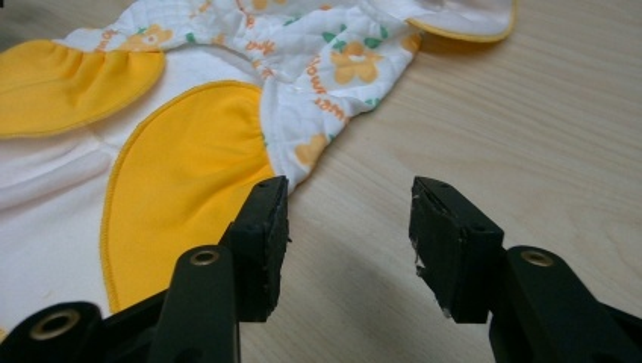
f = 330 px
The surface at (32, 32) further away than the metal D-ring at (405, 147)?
I don't see the metal D-ring anywhere in the frame.
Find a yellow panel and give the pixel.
(182, 173)
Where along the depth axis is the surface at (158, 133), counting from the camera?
About 6.4 in.
